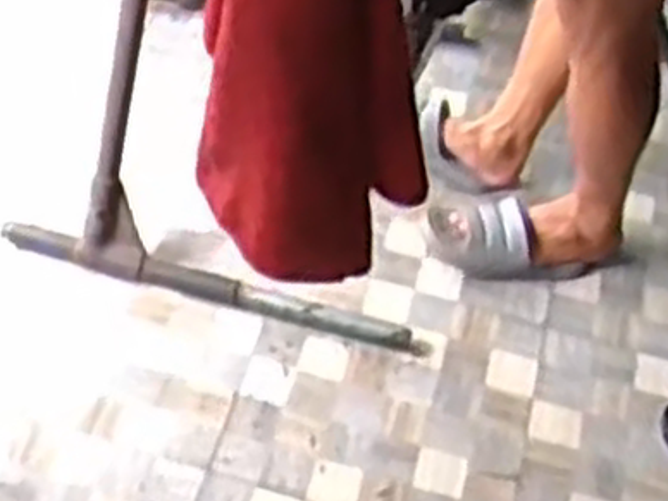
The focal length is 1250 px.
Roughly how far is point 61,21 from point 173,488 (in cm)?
98.3

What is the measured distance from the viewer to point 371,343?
185.6 cm

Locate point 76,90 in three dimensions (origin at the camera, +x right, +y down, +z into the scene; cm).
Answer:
(-43.8, -27.2, 209.3)

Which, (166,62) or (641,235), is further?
(641,235)

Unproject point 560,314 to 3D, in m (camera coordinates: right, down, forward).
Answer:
(0.339, 0.095, 1.934)

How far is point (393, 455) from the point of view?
173.5cm

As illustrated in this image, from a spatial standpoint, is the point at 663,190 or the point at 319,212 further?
the point at 663,190

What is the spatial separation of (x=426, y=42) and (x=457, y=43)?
1.131 metres

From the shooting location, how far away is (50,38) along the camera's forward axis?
2212 millimetres

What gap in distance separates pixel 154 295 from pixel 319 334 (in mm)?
249

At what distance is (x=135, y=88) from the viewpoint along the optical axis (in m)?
1.815

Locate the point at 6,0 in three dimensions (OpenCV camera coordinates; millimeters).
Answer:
(-612, -466, 2279)

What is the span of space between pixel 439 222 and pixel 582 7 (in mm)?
470

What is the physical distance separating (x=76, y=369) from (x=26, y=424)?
0.116 meters

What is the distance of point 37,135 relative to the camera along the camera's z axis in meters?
2.023

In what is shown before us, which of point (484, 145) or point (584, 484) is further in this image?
point (484, 145)

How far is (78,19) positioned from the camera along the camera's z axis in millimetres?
2241

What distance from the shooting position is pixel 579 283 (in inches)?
77.58

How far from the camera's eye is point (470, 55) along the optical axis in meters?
2.371

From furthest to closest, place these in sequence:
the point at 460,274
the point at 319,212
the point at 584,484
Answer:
the point at 460,274 → the point at 584,484 → the point at 319,212

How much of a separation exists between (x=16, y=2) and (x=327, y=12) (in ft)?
5.278

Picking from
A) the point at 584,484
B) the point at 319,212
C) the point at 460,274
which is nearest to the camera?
the point at 319,212

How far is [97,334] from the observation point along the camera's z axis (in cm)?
179.8
